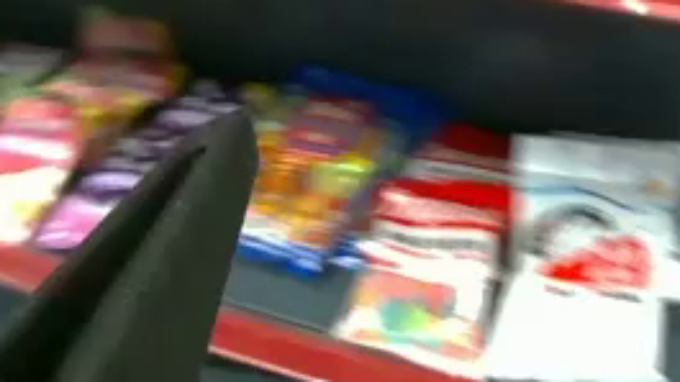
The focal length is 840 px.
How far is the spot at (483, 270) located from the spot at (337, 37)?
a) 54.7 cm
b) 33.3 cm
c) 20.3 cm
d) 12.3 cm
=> b
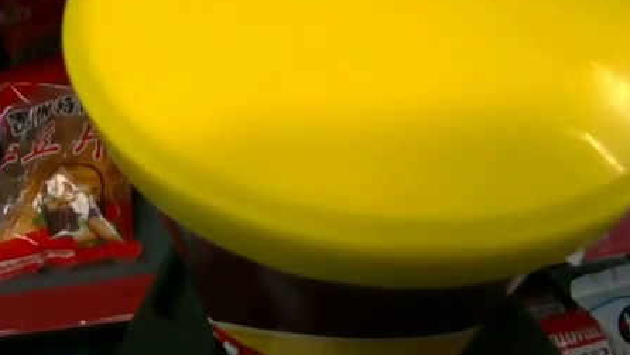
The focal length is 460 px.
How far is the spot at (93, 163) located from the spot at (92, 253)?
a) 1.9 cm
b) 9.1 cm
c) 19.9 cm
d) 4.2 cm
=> b
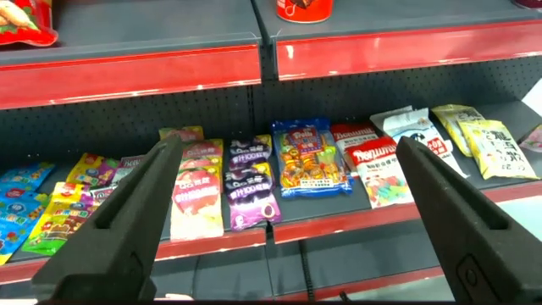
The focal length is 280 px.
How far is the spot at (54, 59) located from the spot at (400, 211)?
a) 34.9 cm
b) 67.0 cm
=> b
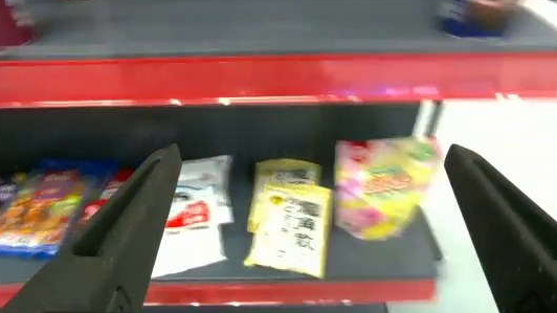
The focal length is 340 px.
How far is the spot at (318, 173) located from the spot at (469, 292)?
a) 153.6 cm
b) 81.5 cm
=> b
